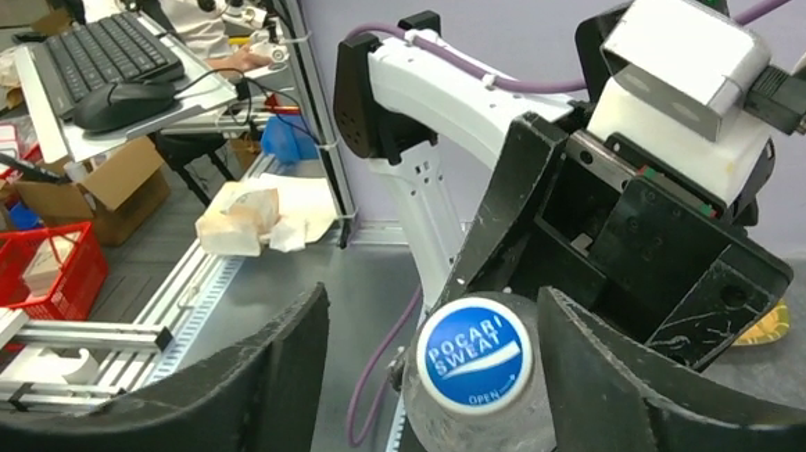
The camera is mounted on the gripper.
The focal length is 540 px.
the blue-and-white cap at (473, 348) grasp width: 2.9 cm
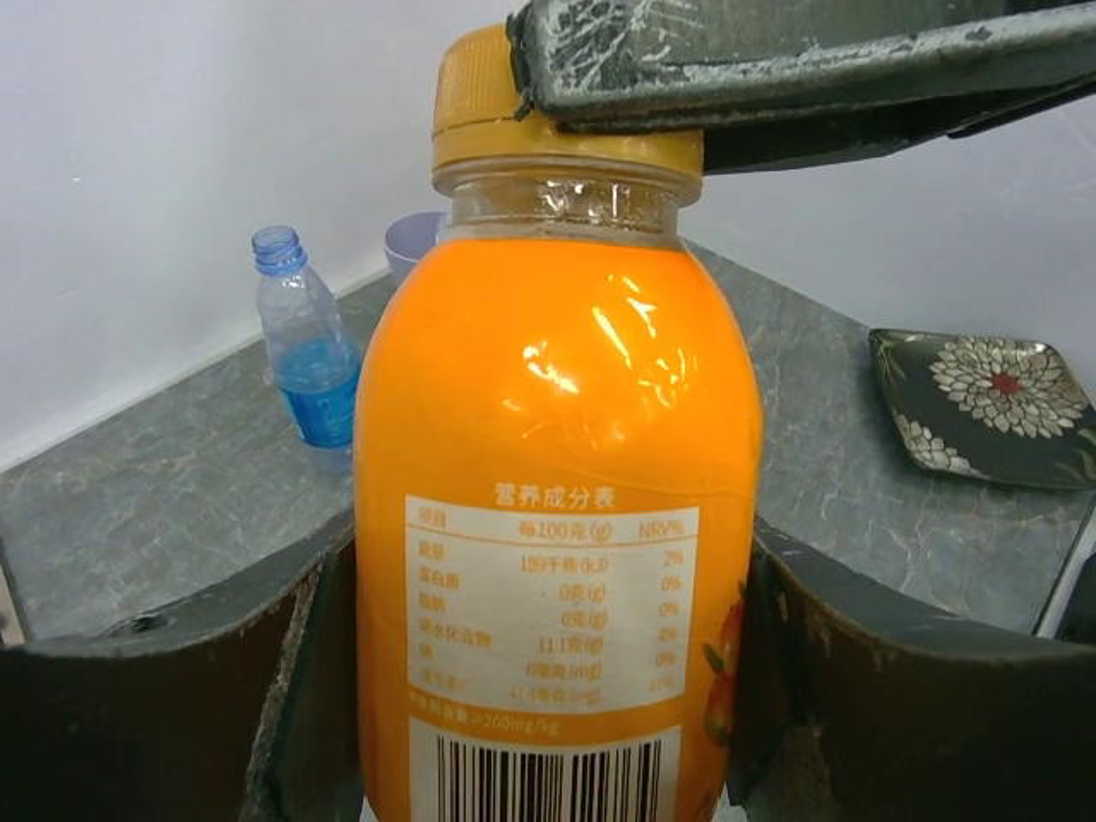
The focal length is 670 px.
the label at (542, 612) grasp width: 2.5 cm
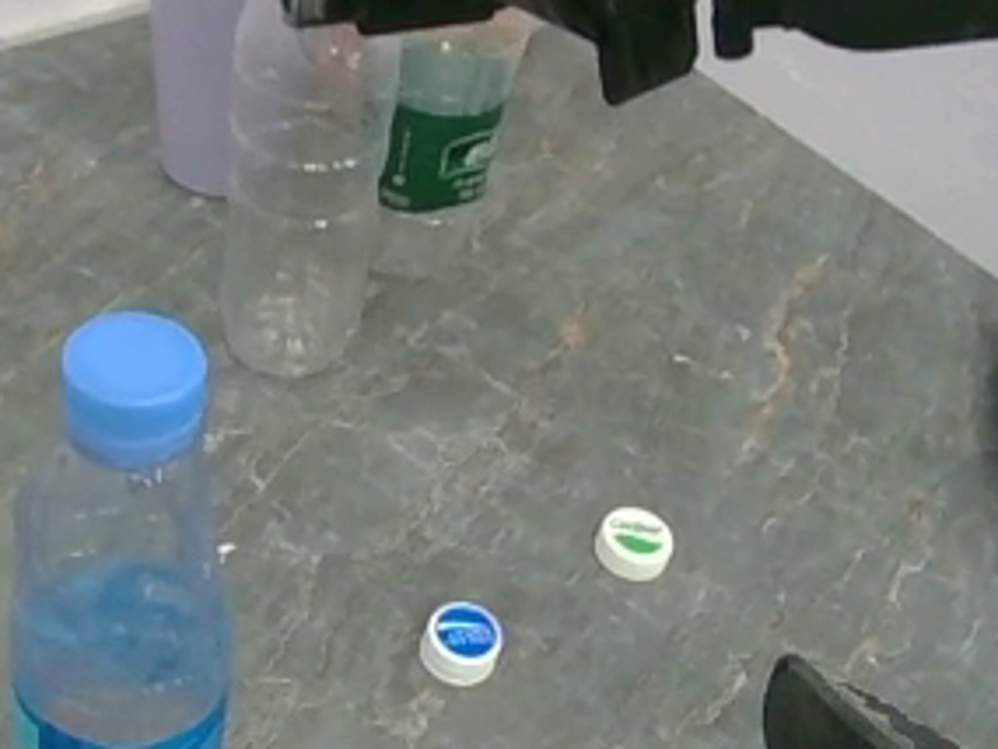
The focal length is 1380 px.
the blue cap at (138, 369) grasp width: 3.0 cm
